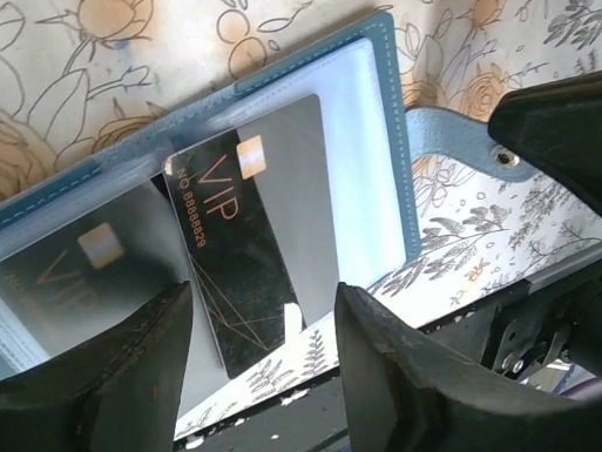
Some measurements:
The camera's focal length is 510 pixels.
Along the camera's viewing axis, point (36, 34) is 4.4in out.
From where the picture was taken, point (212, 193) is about 5.5in away.
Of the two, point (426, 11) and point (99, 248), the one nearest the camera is point (99, 248).
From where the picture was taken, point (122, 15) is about 4.7in away.
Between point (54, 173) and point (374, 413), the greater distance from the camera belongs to point (54, 173).
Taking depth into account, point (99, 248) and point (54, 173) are 0.9in apart.
